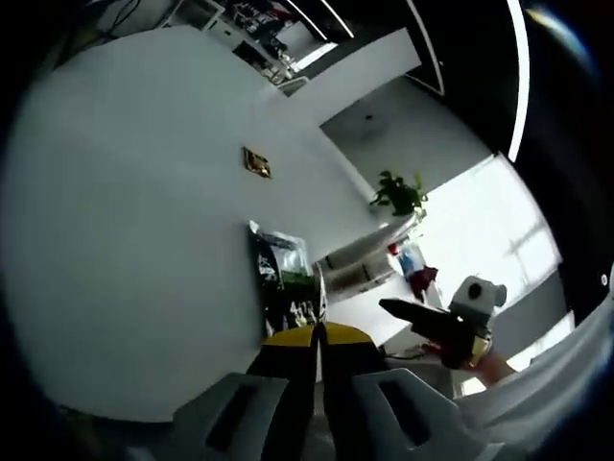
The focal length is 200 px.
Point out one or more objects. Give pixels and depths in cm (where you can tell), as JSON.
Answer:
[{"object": "small brown-and-gold packet", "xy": [255, 162], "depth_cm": 34.9}, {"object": "dark green sachet", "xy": [286, 288], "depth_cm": 25.3}, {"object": "white table", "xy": [126, 240]}, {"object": "potted plant", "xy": [403, 194], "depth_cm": 101.2}]

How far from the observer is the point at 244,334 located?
0.569 ft

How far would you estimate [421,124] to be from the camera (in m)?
2.54

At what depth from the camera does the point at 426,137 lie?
8.116 ft

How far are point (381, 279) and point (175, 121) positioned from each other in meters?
0.41

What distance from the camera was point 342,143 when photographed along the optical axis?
10.681 feet

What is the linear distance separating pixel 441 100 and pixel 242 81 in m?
3.49

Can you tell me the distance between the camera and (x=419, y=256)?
2.29 metres

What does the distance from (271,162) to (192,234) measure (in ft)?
0.89

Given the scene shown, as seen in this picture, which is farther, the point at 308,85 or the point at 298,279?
the point at 308,85

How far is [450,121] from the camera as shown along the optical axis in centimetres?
226.3

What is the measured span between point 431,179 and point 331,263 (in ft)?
8.90

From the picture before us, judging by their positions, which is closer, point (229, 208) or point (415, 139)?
point (229, 208)

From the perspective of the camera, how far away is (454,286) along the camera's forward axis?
193.6 centimetres

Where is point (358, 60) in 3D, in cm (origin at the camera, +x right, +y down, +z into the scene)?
(64.8, -233.0, 202.0)

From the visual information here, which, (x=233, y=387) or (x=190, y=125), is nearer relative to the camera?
(x=233, y=387)

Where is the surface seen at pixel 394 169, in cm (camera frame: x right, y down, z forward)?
(121.5, -88.4, 269.2)

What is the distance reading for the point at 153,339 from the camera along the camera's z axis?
0.10 meters
